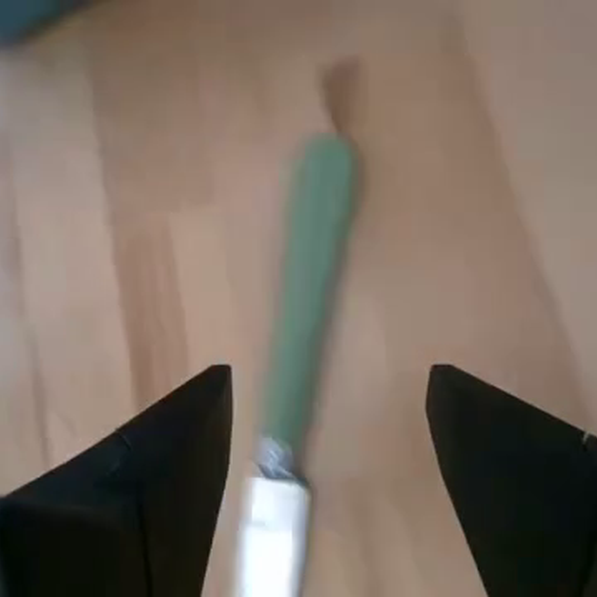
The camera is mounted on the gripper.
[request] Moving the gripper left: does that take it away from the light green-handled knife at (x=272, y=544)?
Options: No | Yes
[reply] No
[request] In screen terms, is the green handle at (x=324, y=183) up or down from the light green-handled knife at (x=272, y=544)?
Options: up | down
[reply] up
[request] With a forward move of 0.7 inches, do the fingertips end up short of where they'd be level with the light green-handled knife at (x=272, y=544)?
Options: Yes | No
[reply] Yes
